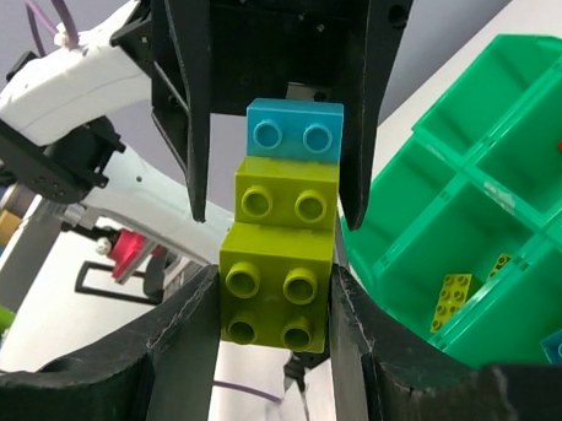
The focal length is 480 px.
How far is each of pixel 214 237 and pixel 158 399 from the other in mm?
493

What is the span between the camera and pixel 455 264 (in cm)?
49.3

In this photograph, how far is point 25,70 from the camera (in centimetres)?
42.2

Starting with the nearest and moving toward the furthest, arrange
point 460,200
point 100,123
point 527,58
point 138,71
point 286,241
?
point 286,241 < point 138,71 < point 460,200 < point 100,123 < point 527,58

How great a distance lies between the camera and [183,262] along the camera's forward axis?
4.061 feet

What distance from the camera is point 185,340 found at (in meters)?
0.095

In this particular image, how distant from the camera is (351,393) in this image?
82 mm

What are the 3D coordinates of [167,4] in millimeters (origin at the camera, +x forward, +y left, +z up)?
(164, 39, 70)

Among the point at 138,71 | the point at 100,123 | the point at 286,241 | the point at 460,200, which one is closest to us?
the point at 286,241

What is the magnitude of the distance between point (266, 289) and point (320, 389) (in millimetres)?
493

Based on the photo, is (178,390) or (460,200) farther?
(460,200)

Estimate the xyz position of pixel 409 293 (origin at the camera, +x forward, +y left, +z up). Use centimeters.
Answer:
(50.4, -13.5, -8.8)

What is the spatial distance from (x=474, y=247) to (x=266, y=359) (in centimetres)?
37.8

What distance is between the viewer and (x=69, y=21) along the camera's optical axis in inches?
14.50

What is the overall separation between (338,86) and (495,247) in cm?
35.1

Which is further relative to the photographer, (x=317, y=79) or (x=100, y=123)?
(x=100, y=123)

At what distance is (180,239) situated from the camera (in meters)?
0.557

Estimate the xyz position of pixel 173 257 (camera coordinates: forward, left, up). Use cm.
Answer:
(132.8, 29.4, -12.8)

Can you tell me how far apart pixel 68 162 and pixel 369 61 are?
36.9 cm

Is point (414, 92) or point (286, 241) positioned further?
point (414, 92)

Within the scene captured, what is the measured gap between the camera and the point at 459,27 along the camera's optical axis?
74.4cm

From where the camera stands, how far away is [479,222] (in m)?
0.475

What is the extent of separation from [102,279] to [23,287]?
1.049 m
